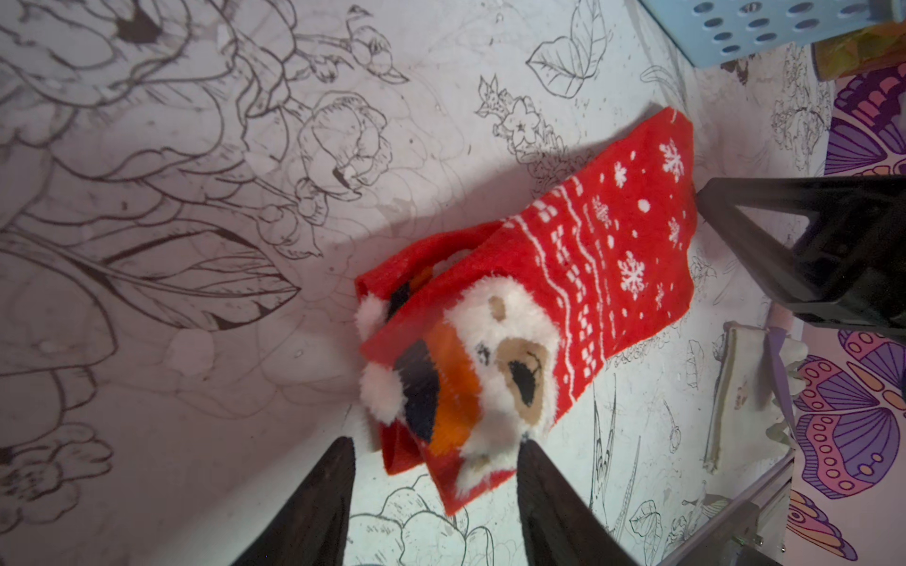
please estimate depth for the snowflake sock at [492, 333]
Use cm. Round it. 10
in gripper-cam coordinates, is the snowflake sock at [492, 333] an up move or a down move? up
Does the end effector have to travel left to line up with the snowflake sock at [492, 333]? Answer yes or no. No.
